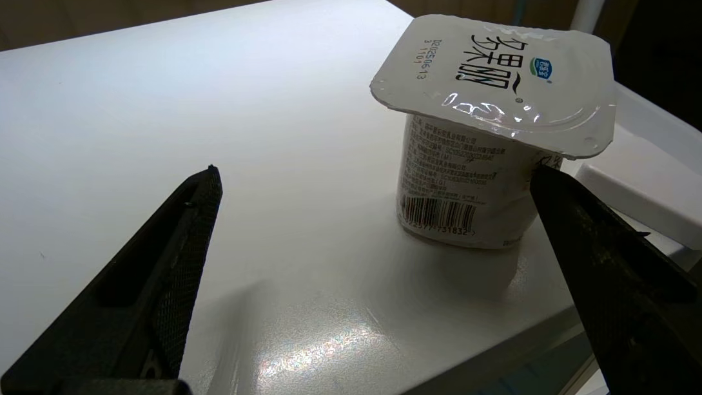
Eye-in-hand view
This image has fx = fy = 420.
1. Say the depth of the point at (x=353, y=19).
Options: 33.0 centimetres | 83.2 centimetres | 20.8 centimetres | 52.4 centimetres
33.0 centimetres
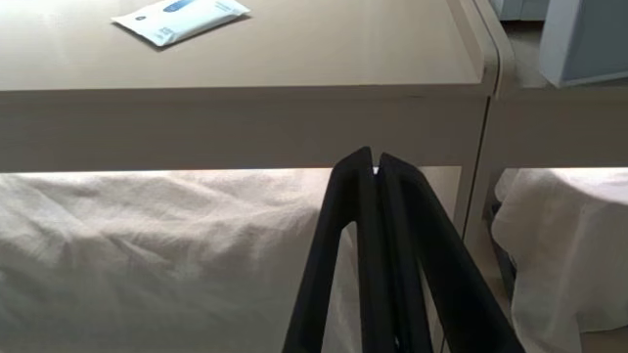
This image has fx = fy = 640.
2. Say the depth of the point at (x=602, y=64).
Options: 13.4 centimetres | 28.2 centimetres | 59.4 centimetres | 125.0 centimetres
59.4 centimetres
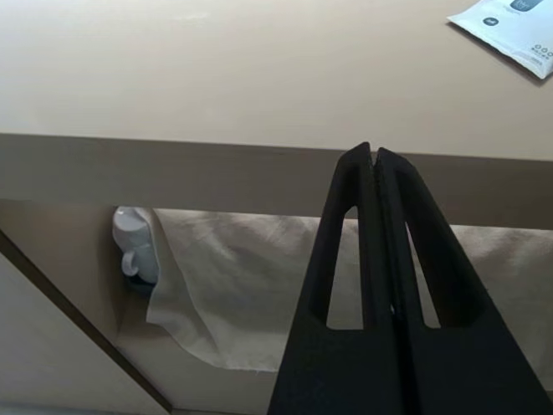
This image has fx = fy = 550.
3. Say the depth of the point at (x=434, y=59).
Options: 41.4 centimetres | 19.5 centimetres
41.4 centimetres
